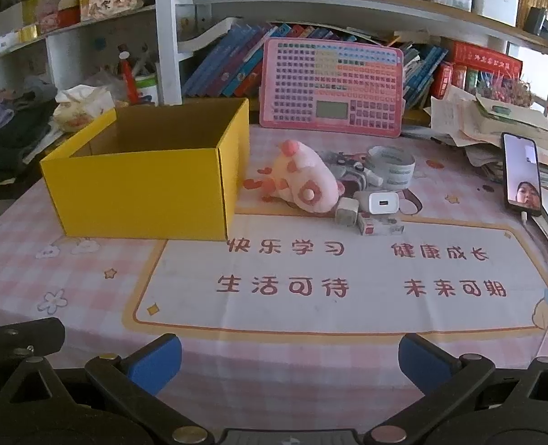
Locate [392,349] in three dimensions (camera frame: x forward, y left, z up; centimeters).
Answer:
(27.5, -10.7, -11.3)

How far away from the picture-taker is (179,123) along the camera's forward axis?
1.731 feet

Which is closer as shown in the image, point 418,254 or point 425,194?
point 418,254

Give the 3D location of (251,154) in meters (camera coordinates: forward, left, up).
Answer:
(0.612, 0.042, 0.125)

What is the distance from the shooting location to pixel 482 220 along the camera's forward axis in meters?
0.45

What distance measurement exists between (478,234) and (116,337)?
0.47 metres

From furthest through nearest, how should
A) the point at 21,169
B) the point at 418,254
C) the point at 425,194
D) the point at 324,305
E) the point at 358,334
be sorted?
the point at 21,169 → the point at 425,194 → the point at 418,254 → the point at 324,305 → the point at 358,334

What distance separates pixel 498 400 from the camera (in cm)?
6.5

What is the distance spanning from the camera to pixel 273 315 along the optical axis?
0.31m

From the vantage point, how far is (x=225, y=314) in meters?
0.31

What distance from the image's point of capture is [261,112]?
0.73 metres

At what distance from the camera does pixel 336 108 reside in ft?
2.33

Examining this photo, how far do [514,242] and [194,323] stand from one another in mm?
444

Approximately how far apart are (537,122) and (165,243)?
0.74 metres

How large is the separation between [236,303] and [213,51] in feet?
2.22

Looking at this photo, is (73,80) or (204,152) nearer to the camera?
(204,152)

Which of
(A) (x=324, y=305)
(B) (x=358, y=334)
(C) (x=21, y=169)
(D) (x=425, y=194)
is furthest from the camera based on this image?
(C) (x=21, y=169)

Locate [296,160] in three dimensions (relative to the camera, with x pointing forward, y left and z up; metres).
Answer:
(0.427, -0.029, 0.080)

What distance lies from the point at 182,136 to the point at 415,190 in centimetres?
39.3

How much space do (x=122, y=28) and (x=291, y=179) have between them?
0.92 meters

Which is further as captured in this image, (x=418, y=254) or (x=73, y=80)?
(x=73, y=80)

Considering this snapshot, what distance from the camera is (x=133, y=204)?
37.5 cm

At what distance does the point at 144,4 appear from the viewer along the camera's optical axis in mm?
662
